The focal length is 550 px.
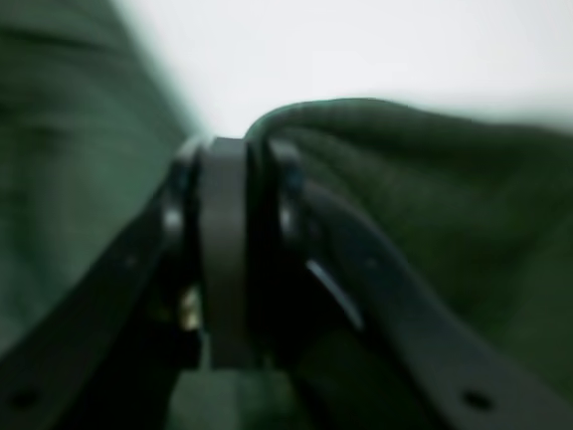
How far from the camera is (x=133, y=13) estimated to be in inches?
9.32

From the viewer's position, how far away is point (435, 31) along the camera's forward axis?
17.7 centimetres

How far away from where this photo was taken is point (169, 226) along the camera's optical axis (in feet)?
0.29

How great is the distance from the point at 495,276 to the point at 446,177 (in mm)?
31

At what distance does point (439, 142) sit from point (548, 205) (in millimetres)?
35

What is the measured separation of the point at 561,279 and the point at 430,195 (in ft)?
0.14

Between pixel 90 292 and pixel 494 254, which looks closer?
pixel 90 292

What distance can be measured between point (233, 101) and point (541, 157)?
0.360 ft

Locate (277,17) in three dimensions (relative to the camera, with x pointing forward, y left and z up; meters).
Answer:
(0.205, 0.004, 0.074)

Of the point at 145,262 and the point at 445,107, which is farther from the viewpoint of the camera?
the point at 445,107

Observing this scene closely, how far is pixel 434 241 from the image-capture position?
0.526 ft

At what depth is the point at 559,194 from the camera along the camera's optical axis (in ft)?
0.48

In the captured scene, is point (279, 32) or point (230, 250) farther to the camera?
point (279, 32)

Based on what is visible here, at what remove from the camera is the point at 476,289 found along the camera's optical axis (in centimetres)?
15.5

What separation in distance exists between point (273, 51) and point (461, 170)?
86mm

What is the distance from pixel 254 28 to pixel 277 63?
0.062 ft

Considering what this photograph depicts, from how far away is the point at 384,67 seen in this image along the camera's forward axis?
182 millimetres

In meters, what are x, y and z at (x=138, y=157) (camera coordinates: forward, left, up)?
(0.222, 0.060, 0.023)

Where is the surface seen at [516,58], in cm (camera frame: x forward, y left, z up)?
(16.5, -7.0, 4.7)

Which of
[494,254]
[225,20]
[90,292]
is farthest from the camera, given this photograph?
[225,20]

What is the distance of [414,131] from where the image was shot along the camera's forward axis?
0.17 metres

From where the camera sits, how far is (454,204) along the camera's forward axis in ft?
0.52

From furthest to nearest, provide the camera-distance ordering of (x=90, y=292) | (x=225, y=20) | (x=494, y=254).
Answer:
(x=225, y=20) → (x=494, y=254) → (x=90, y=292)
